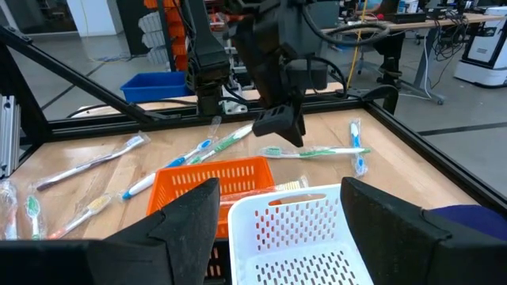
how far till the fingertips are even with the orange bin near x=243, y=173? 23.5 cm.
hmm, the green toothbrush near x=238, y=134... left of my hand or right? Left.
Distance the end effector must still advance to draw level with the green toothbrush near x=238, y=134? 39.7 cm.
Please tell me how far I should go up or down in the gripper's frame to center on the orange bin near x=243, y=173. Down 11.5 cm.
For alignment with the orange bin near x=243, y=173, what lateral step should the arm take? Left 2.7 cm.
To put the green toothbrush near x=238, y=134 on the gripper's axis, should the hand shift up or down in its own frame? Down.
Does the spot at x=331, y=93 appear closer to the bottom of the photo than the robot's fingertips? No.
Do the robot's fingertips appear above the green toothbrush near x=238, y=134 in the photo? No.
